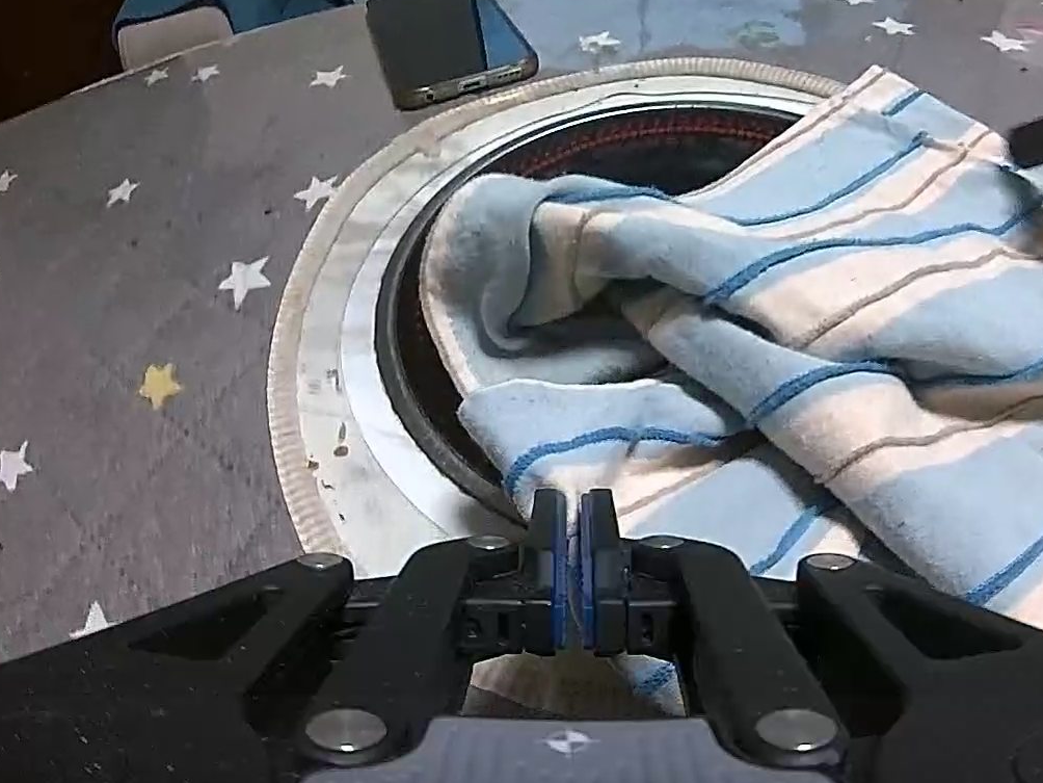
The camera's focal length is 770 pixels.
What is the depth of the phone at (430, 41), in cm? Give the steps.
Real size ≈ 8.0 cm
Opposite edges: (378, 56), (511, 20)
Size in pixels = √((511 − 378)² + (56 − 20)²) = 138 px
Depth = focal length × real size / size in pixels = 770 × 8.0 / 138 = 44.6 cm
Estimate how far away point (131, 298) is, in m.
0.310
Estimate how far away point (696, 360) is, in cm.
19.6
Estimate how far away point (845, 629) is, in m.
0.079
